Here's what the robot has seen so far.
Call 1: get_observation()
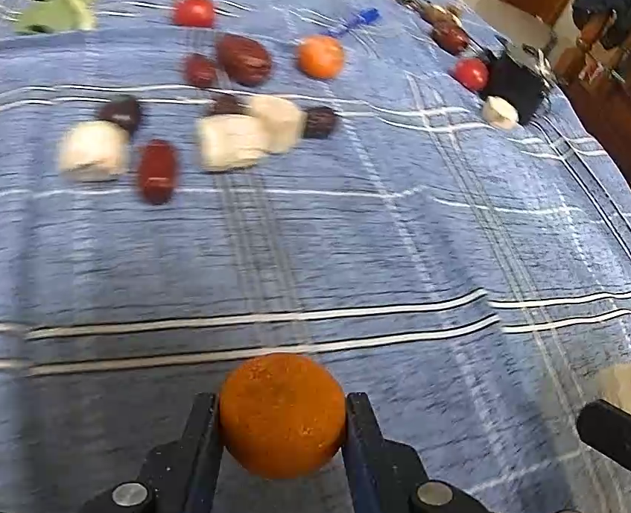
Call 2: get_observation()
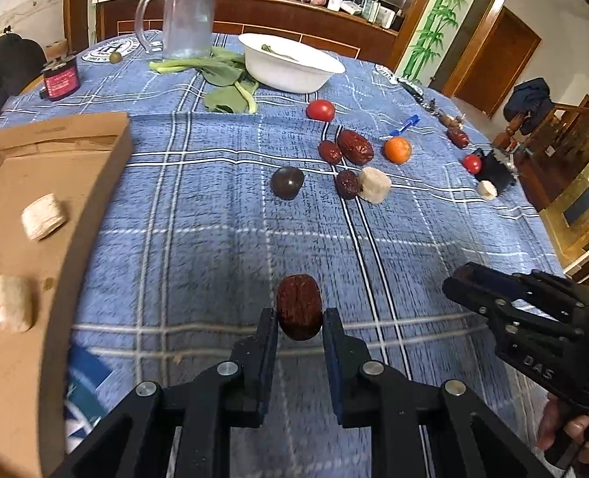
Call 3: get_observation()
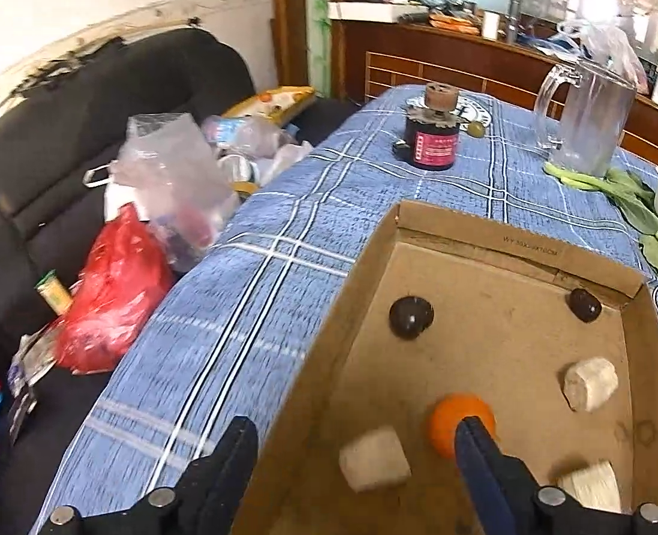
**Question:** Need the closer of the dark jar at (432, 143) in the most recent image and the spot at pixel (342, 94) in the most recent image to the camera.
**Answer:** dark jar at (432, 143) in the most recent image

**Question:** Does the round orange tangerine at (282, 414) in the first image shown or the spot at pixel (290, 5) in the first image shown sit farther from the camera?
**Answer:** spot at pixel (290, 5) in the first image shown

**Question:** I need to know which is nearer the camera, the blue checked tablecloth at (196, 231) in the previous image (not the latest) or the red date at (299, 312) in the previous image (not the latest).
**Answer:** red date

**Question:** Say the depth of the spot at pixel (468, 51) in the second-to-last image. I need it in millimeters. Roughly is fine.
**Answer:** 638

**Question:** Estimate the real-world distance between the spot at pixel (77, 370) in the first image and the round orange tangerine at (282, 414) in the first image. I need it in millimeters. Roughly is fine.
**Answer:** 87

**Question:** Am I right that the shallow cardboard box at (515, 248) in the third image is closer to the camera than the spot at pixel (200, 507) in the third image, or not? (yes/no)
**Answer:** No

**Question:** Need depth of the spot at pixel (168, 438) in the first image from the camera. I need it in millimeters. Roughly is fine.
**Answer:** 141

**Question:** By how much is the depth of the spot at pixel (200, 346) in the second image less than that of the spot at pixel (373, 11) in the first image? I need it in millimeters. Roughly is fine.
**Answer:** 276

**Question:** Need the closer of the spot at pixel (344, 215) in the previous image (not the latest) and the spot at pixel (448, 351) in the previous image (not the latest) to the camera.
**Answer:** spot at pixel (448, 351) in the previous image (not the latest)

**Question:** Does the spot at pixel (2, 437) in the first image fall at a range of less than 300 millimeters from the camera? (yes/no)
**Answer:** Yes

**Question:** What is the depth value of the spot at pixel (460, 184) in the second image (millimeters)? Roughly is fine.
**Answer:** 293

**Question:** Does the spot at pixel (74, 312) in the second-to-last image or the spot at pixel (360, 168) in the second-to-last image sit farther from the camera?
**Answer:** spot at pixel (360, 168) in the second-to-last image

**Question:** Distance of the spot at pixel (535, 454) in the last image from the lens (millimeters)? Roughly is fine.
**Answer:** 153

